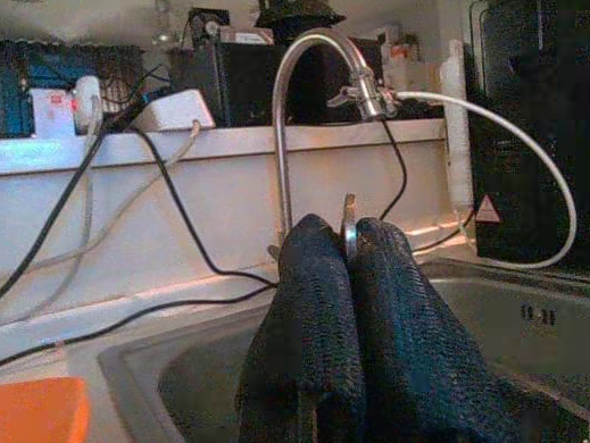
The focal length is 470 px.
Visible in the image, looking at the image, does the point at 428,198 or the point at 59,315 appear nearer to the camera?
the point at 59,315

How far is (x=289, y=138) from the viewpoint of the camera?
2.187 feet

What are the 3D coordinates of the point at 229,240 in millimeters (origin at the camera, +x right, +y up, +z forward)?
(-94, -27, 662)

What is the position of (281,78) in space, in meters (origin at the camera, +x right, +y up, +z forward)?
(-0.018, 0.186, 0.599)

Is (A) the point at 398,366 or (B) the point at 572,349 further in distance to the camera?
(B) the point at 572,349

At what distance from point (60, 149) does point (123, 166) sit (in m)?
0.07

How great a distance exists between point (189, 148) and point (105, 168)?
0.343ft

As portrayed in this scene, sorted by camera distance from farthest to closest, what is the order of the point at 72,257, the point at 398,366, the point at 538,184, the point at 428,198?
1. the point at 428,198
2. the point at 538,184
3. the point at 72,257
4. the point at 398,366

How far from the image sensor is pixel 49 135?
1.872ft

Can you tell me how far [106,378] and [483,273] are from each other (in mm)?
527

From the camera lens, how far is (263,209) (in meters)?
0.68

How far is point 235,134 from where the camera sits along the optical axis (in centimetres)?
62.7

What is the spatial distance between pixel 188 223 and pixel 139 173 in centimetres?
10.2

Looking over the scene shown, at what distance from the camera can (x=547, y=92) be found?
0.61 meters

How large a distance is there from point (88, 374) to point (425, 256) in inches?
22.02

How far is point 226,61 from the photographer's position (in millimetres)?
735

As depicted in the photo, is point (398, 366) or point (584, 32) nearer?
point (398, 366)

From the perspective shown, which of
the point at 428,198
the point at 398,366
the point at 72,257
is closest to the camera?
the point at 398,366

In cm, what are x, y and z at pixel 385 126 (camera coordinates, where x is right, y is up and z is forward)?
(15.0, 15.6, 75.3)

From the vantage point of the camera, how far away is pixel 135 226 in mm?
591

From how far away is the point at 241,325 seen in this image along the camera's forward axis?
574 millimetres

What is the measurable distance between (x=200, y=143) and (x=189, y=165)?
0.04 metres

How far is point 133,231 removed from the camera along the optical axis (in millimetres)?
590
